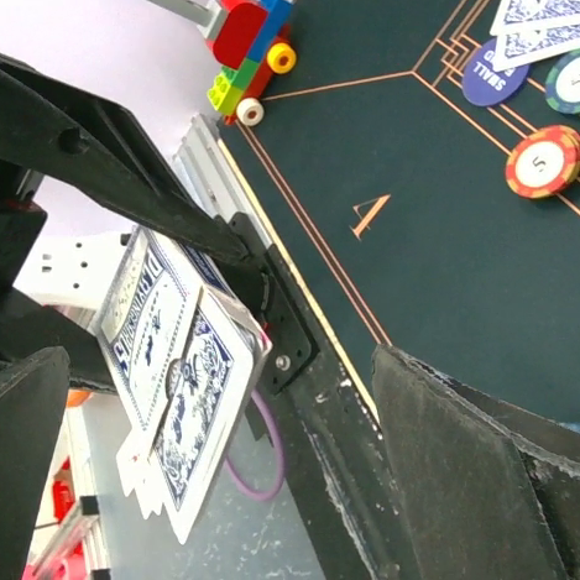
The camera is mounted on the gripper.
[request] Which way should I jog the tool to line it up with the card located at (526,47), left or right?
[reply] Right.
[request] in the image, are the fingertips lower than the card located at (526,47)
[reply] Yes.
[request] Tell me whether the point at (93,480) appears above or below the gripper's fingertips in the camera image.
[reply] In the camera image, the point at (93,480) is below the gripper's fingertips.
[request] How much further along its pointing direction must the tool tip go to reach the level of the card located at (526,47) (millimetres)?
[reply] About 265 millimetres along the axis.
